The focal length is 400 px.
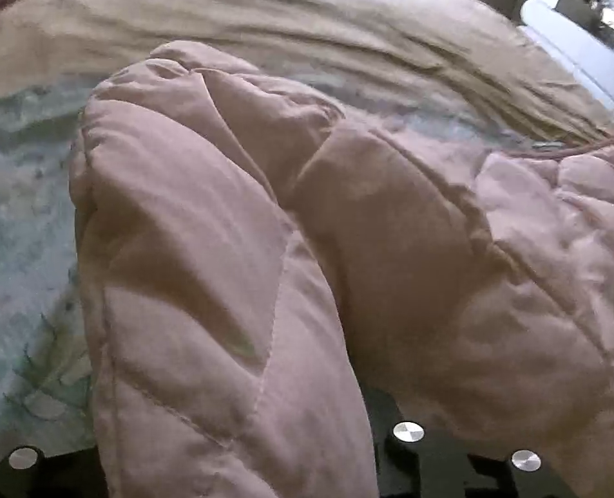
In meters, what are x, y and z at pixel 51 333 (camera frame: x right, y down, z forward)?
(-0.151, 0.050, 0.197)

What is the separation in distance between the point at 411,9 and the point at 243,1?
436mm

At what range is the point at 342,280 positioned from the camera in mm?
134

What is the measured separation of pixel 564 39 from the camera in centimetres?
148.9

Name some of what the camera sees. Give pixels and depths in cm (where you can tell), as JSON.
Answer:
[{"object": "beige cover", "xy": [274, 0], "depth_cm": 65.4}, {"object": "pink quilted puffer jacket", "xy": [498, 251]}]

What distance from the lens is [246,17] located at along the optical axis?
0.568 meters

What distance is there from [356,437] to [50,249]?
10.20 inches

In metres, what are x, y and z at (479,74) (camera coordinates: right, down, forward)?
(0.299, -0.298, 0.588)

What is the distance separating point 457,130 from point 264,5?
17.01 inches

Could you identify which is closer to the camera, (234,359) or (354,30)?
(234,359)

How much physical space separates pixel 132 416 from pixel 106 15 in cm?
70.1

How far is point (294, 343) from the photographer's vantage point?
0.266 feet

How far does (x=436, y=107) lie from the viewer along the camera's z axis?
0.476m

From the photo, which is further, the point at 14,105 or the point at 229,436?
the point at 14,105

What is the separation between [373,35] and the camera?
59.9 centimetres

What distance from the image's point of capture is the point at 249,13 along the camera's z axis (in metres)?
0.584

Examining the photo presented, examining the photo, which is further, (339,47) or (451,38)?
(451,38)

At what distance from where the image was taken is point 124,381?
0.064 metres
